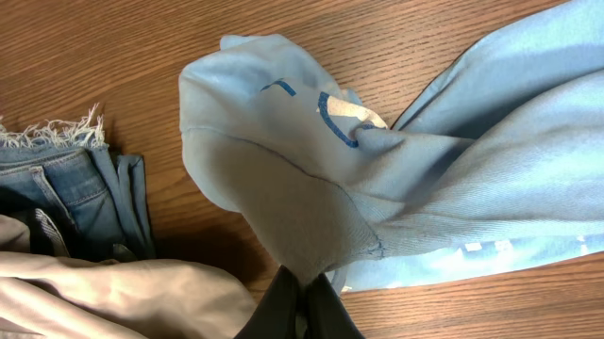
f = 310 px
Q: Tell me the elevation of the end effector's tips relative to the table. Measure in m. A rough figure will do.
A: About 0.18 meters.
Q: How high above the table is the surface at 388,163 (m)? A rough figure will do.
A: About 0.02 meters.
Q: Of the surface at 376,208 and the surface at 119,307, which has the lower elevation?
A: The surface at 376,208.
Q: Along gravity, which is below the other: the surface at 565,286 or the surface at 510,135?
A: The surface at 565,286.
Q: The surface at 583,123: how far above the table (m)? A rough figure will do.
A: About 0.02 meters.
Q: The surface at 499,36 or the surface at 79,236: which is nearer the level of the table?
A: The surface at 499,36.
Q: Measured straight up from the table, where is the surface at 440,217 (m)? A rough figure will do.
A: About 0.04 meters.
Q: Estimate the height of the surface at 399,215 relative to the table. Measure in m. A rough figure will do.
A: About 0.03 meters.
